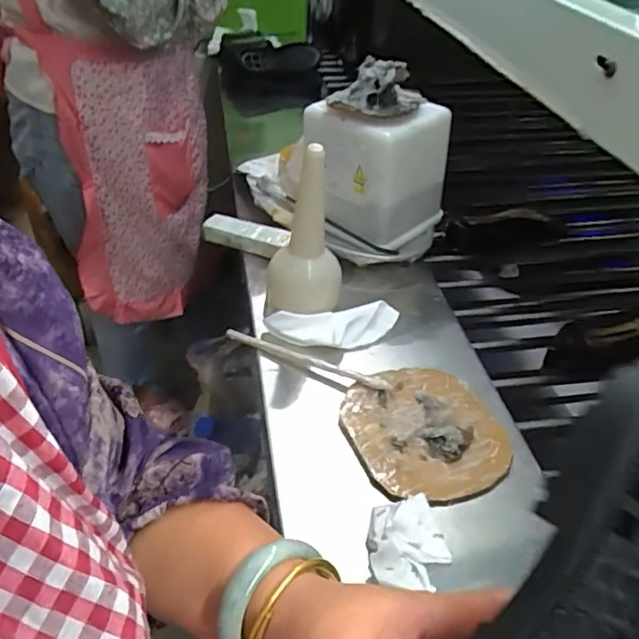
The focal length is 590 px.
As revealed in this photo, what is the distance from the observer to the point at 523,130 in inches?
23.74

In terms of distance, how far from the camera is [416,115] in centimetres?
72.7

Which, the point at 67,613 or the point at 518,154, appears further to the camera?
the point at 518,154

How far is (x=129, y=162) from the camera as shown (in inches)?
39.44

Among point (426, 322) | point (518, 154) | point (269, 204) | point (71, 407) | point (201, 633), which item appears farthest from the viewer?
point (269, 204)

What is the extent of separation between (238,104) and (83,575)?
1346 millimetres

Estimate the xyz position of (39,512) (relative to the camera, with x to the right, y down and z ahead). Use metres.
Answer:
(-0.108, 0.075, 0.227)

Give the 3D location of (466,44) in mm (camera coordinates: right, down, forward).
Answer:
(173, -323, 691)

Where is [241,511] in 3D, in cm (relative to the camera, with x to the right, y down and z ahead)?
(-4.8, 11.7, 36.0)

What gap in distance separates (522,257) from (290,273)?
1.015 ft

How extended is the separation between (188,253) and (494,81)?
728 millimetres

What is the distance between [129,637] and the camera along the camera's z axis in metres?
0.25

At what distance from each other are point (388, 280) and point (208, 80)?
3.149ft

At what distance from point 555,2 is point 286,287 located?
39.8 cm

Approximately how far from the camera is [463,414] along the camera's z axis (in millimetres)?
578

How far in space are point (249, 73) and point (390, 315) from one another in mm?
921

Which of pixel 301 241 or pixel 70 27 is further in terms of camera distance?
pixel 70 27

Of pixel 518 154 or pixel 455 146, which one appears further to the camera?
pixel 455 146

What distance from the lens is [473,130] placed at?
2.301ft

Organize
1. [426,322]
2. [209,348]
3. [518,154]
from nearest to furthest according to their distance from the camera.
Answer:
[518,154]
[426,322]
[209,348]

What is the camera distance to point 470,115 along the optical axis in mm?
700

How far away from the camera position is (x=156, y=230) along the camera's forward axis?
109.1cm

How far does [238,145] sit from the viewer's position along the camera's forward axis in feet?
5.50
